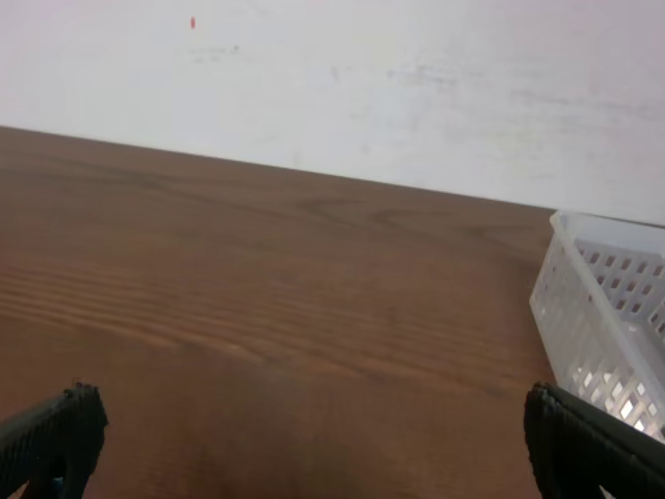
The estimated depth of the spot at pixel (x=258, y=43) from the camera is 53.2 cm.
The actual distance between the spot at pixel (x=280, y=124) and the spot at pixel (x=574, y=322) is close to 40.9 cm.
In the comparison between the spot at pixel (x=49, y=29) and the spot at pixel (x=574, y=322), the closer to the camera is the spot at pixel (x=574, y=322).
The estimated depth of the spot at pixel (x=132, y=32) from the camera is 53.0 cm.
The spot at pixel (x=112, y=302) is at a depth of 34.7 cm.
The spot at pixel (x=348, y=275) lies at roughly 43.0 cm from the camera.
